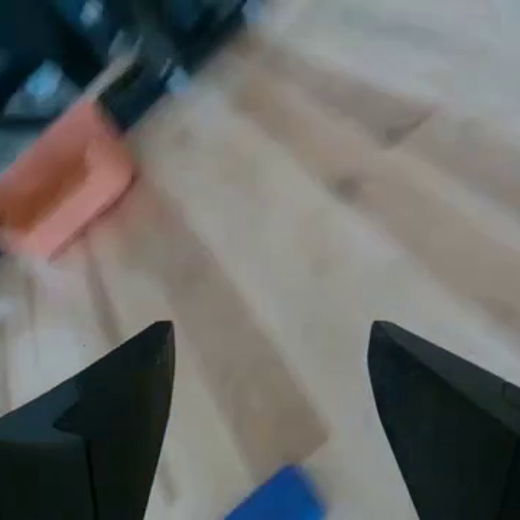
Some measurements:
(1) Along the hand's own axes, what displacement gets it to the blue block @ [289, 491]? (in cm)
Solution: 1.6 centimetres to the right, then 11.6 centimetres down, then 6.8 centimetres forward
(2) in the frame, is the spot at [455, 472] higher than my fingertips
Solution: no
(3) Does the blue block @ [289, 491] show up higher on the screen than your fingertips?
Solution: no
